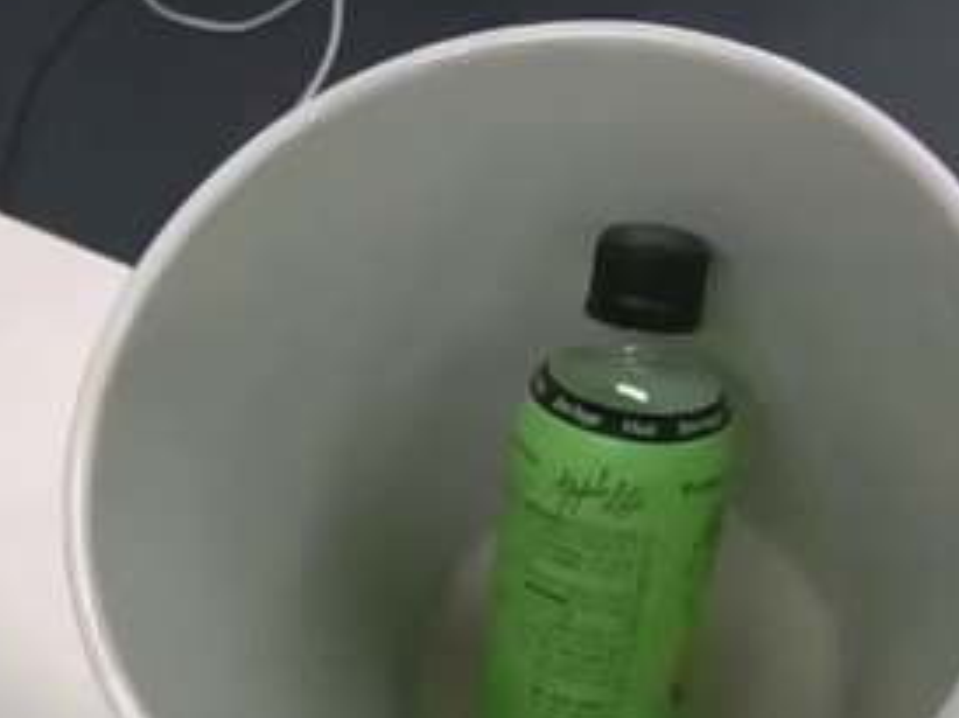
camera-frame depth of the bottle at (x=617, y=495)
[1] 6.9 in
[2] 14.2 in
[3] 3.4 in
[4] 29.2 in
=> [2] 14.2 in
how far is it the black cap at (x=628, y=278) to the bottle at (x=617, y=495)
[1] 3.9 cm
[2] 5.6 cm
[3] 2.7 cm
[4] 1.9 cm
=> [2] 5.6 cm
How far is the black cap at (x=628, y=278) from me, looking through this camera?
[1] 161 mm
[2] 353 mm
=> [2] 353 mm
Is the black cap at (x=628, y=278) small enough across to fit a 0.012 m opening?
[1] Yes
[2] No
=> [2] No
